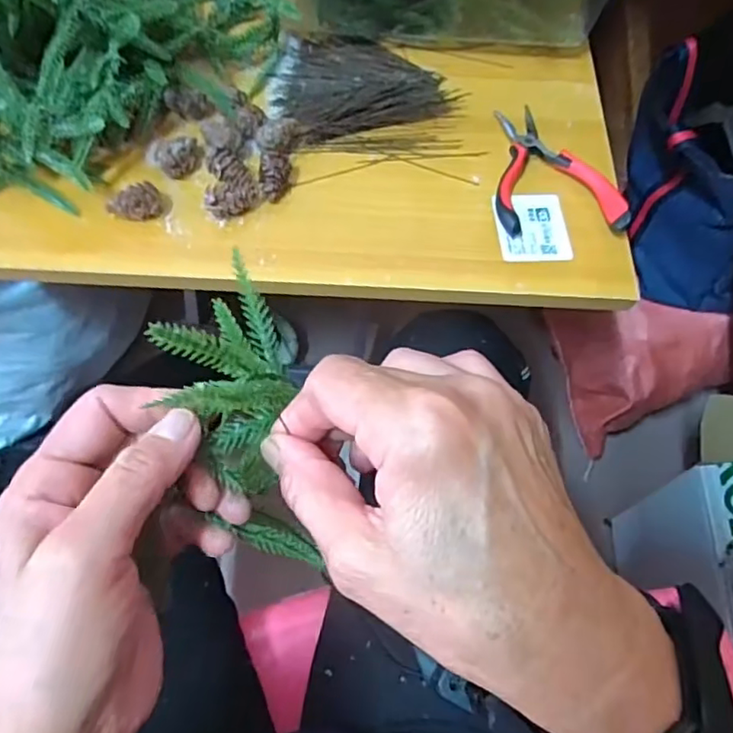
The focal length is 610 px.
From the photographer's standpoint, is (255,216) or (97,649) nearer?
(97,649)

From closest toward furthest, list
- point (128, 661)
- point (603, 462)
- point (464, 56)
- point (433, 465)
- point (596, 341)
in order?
point (433, 465) → point (128, 661) → point (464, 56) → point (596, 341) → point (603, 462)

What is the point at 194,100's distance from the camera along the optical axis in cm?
45.6

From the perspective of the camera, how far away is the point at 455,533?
0.16 metres

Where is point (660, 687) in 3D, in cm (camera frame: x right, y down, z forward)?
(8.3, 9.1, 17.1)

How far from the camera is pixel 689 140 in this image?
0.57 metres

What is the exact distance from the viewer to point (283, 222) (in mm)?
432

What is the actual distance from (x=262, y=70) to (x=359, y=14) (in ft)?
0.31

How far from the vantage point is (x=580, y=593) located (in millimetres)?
168

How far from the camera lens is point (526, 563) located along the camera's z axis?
0.16 metres

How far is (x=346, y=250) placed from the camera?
428mm

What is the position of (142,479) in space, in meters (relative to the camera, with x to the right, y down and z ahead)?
(-0.073, 0.037, 0.196)

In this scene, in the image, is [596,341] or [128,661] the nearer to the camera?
[128,661]

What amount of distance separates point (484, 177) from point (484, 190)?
0.01 m

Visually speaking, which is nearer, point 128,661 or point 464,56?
point 128,661

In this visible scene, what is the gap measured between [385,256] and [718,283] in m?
0.46

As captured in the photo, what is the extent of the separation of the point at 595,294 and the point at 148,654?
347mm

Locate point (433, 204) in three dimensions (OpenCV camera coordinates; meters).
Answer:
(0.049, -0.119, 0.444)

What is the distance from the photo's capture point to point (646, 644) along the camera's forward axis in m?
0.17

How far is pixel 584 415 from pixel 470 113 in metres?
0.50

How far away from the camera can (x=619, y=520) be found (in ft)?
2.69

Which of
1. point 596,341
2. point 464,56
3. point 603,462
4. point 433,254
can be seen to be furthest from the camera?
point 603,462

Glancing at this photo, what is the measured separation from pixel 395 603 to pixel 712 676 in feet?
0.35
